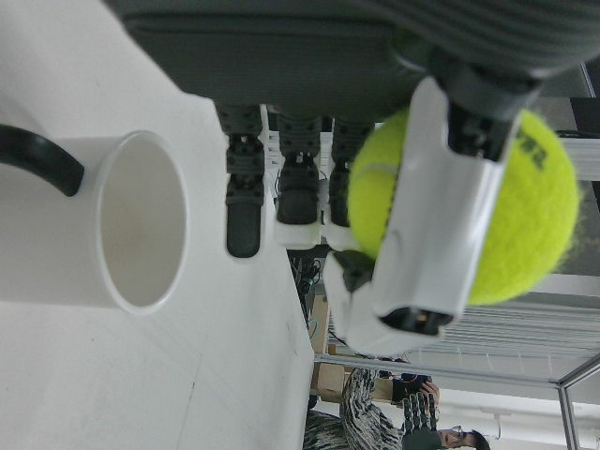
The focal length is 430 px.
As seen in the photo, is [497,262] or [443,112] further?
[497,262]

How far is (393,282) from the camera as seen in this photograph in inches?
3.38

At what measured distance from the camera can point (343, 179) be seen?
0.560 ft

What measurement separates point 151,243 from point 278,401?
921mm

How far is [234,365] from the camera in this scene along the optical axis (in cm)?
70.0

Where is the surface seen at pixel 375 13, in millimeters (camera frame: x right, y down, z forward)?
(13, -36, 75)

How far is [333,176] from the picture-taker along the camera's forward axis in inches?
6.92

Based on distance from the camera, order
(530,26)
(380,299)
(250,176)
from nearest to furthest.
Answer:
(530,26) → (380,299) → (250,176)

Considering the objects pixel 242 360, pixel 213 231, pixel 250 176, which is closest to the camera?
pixel 250 176

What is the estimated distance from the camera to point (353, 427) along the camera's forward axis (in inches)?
72.72

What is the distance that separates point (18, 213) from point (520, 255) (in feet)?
0.678

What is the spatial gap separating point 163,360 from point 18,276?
0.895 feet

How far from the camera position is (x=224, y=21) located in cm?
8.2

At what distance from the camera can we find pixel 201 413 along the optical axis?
0.565m

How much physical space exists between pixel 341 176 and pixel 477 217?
95 mm

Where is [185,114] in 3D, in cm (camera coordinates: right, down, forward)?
(-12.5, -11.6, 46.5)

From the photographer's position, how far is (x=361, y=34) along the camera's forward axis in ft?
0.270

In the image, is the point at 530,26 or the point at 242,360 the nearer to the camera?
the point at 530,26

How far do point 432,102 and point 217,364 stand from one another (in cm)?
59.7

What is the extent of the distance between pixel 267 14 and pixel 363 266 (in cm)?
6.2

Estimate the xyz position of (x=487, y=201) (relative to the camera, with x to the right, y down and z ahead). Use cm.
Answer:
(3.4, -0.4, 7.9)

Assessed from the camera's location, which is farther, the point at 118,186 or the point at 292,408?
the point at 292,408

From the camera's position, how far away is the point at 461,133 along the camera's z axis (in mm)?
77
